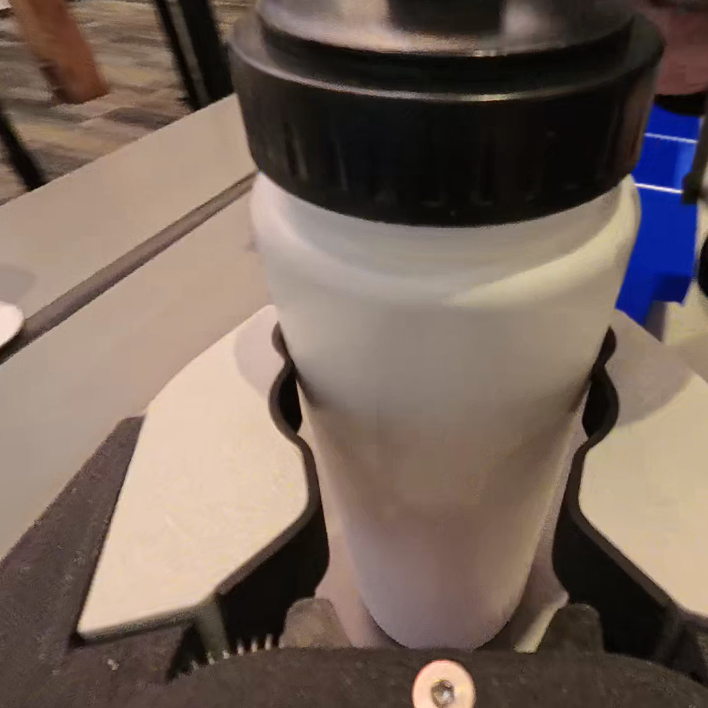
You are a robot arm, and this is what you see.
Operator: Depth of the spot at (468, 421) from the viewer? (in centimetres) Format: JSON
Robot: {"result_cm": 8.8}
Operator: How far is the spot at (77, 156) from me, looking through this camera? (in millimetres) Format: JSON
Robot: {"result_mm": 2354}
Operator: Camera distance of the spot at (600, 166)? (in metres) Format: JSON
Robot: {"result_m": 0.060}
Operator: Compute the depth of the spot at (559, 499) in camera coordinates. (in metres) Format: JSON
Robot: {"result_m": 0.232}
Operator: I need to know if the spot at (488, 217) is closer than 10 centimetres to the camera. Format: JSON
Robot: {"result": true}
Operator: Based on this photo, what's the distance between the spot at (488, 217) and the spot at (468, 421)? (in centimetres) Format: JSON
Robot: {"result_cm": 4.0}
